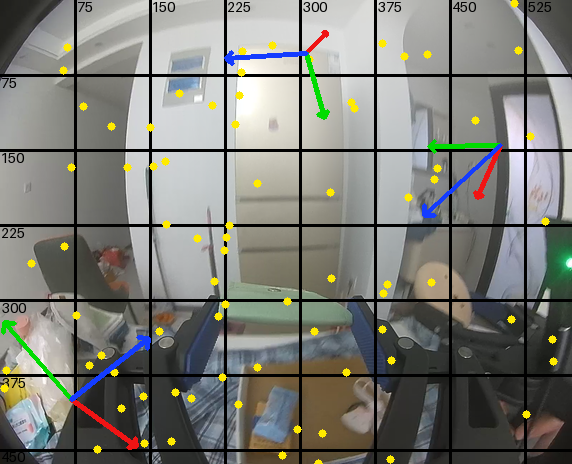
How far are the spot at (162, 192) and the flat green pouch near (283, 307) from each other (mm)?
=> 1604 millimetres
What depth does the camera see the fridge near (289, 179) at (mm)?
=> 993 millimetres
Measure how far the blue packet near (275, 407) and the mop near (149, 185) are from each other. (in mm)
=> 1608 millimetres
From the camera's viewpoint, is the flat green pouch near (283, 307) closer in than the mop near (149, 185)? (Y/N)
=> Y
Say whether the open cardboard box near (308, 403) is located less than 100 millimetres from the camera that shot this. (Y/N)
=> N
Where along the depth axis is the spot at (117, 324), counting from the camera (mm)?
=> 366 millimetres
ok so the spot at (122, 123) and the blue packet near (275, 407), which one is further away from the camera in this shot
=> The spot at (122, 123)
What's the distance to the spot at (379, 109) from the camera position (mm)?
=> 1026 millimetres
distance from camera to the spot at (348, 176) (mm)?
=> 1530 millimetres
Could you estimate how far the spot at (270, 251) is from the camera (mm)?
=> 1082 millimetres
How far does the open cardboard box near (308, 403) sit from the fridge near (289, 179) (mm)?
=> 901 millimetres
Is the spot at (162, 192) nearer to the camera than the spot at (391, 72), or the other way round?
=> The spot at (391, 72)
